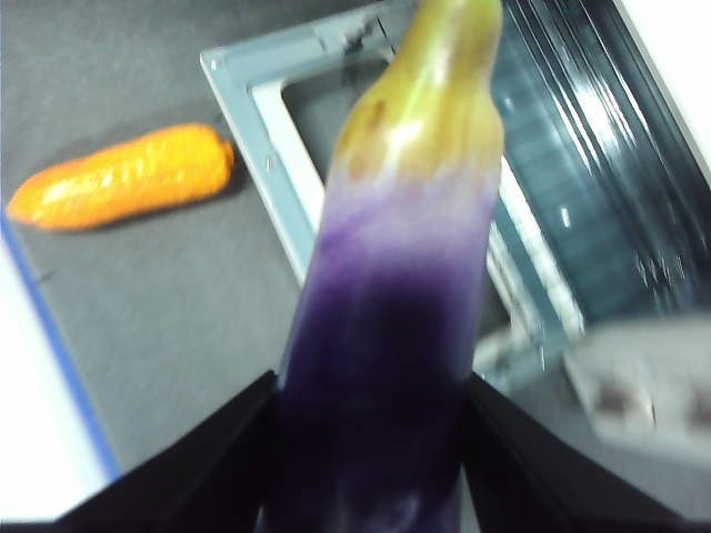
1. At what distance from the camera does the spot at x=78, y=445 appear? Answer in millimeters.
314
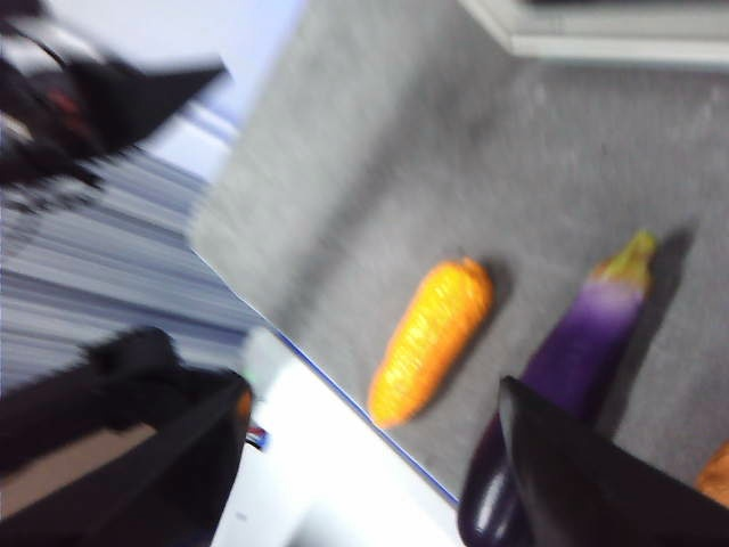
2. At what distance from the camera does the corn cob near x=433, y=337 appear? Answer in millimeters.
349
